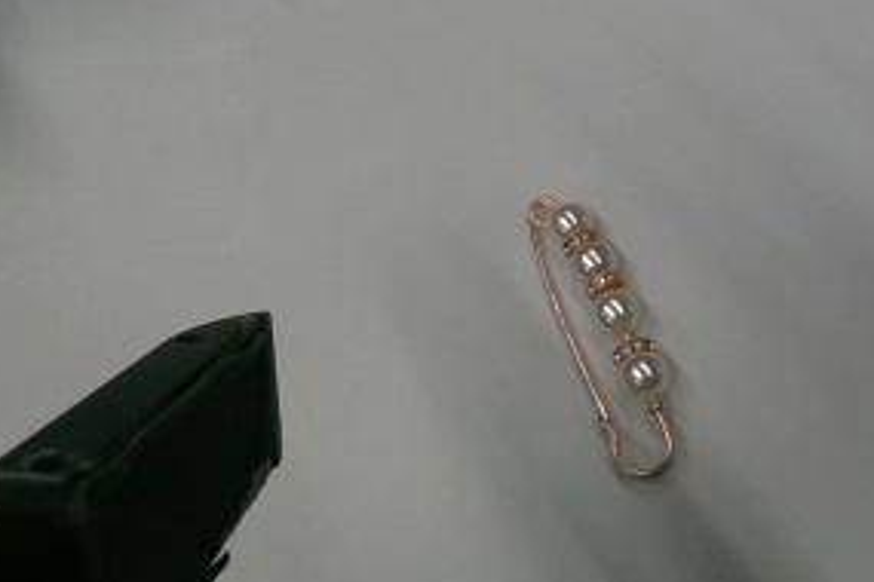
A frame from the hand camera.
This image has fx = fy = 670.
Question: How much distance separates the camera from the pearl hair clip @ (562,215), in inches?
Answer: 6.9in

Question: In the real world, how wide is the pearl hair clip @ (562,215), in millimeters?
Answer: 18mm

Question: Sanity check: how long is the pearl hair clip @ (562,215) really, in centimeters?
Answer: 7.5cm

